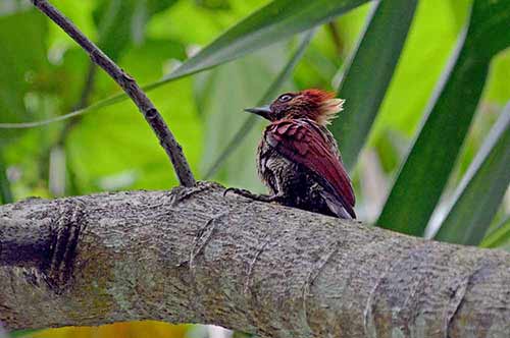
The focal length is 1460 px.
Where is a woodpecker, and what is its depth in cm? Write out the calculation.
Pixel: (303, 155)
Edge pixels: (289, 93), (316, 212)
Apparent size = √((316 - 289)² + (212 - 93)²) = 122 px
Real size ≈ 17.0 cm
Depth = focal length × real size / apparent size = 1460 × 17.0 / 122 = 203.4 cm
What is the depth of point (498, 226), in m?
2.291
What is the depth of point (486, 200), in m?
2.096
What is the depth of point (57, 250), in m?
1.698
